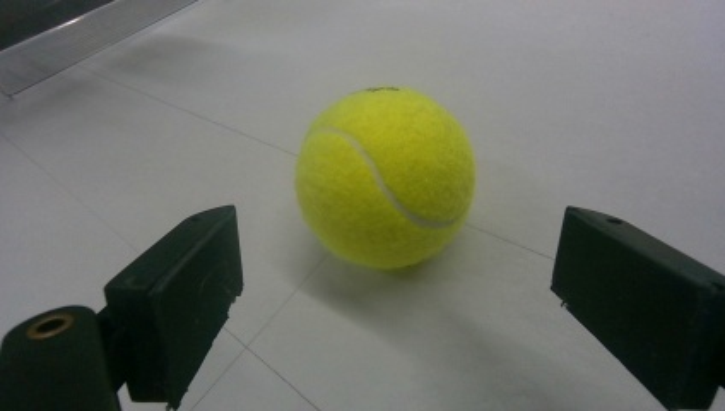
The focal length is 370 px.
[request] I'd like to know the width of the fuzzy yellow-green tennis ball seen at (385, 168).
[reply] ~5.9cm.
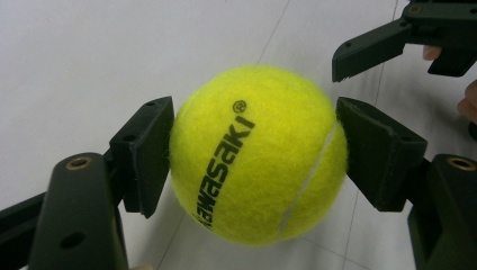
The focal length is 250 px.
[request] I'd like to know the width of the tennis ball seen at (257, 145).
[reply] ~5.4cm.
